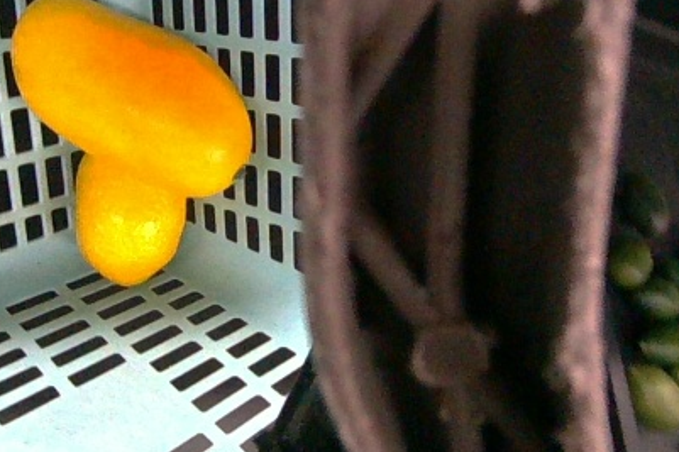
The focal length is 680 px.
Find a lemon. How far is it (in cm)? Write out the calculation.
Position in the image: (129, 219)
Edges: (75, 201), (175, 251)
Apparent size = sqrt((175 - 75)^2 + (251 - 201)^2) = 112 px
True size: about 5.2 cm
Distance = focal length * true size / apparent size = 680 * 5.2 / 112 = 31.6 cm
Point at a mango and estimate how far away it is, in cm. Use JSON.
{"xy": [131, 93], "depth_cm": 27.5}
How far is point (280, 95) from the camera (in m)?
0.29
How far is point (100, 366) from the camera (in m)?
0.28
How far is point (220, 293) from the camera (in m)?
0.32
